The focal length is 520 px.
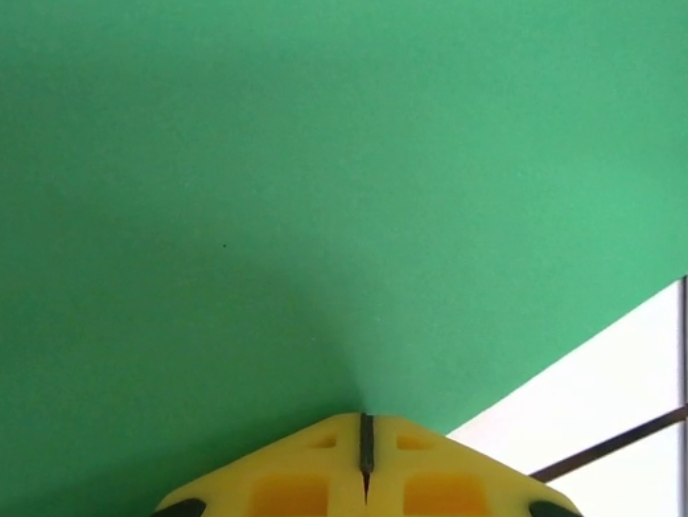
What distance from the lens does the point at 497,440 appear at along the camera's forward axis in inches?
4.38

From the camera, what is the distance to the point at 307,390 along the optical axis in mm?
91

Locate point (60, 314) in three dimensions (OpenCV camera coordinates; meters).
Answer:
(-0.040, 0.008, 0.075)

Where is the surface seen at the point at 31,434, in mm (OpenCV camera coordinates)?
(-44, 25, 75)

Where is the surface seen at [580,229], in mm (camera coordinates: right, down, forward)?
(53, -6, 115)

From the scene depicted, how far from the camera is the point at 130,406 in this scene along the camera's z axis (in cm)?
8.0

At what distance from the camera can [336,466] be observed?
0.07 metres

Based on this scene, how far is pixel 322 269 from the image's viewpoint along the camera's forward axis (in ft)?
0.30

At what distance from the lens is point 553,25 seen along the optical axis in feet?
0.35

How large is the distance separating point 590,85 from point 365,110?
0.06m

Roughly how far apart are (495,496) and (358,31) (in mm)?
74

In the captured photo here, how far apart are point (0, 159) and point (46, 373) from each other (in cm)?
3.0

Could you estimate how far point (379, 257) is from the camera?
9.4 cm

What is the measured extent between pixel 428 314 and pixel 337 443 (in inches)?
1.24

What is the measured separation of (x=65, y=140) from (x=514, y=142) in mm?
80

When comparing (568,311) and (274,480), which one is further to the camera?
(568,311)

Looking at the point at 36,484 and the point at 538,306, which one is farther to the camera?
the point at 538,306

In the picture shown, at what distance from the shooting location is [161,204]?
79mm

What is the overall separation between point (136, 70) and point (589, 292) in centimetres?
10.3

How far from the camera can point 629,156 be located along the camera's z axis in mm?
120

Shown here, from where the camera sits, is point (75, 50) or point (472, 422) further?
point (472, 422)
